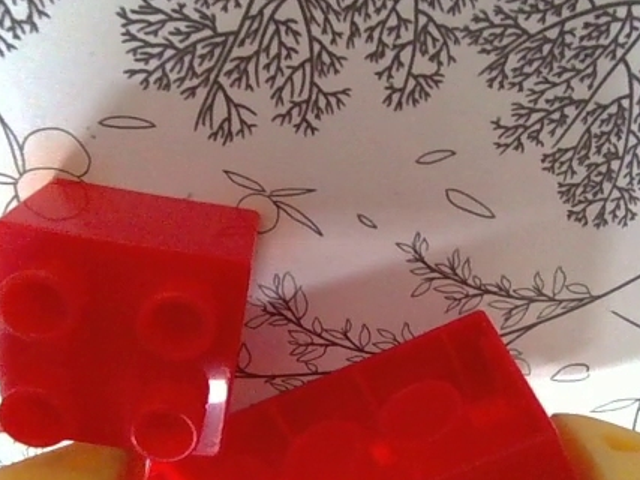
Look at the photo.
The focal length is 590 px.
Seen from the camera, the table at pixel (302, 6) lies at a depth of 3.1 inches.
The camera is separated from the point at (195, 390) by 3.1 inches.
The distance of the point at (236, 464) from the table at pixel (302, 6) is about 2.7 inches.
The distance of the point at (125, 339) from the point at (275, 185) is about 1.2 inches.
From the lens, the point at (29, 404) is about 3.0 inches away.
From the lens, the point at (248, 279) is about 3.0 inches away.
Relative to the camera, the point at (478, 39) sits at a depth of 3.2 inches.
